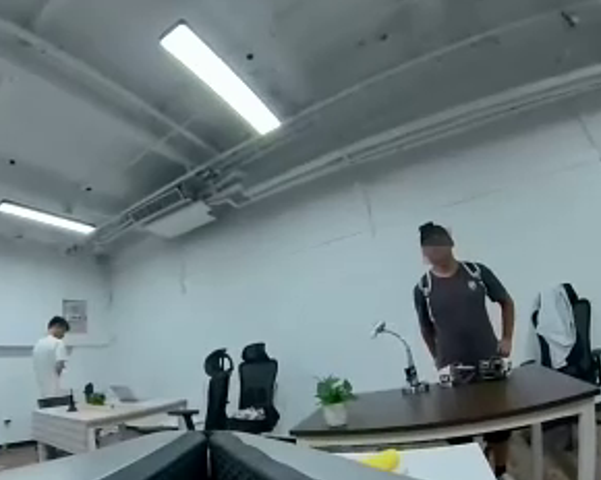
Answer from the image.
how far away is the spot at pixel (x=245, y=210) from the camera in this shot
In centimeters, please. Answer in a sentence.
Its depth is about 431 cm.
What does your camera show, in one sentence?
It shows an office with two people standing near desks, some black chairs and bright ceiling lights.
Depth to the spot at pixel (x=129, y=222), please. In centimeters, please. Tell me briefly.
Somewhere near 428 cm.
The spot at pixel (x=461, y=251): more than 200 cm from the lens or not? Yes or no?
yes
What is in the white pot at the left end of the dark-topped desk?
A green leafy plant
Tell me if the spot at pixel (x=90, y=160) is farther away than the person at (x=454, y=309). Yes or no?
yes
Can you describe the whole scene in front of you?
I'm in an office with pale walls, long ceiling lights and exposed pipes overhead. Someone in a dark T-shirt stands behind a dark-topped desk on the right, and another person in a white top stands by a lighter desk on the far left. There are black office chairs between them, and some green plants on the desks.
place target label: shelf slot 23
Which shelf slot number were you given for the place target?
Slot 23
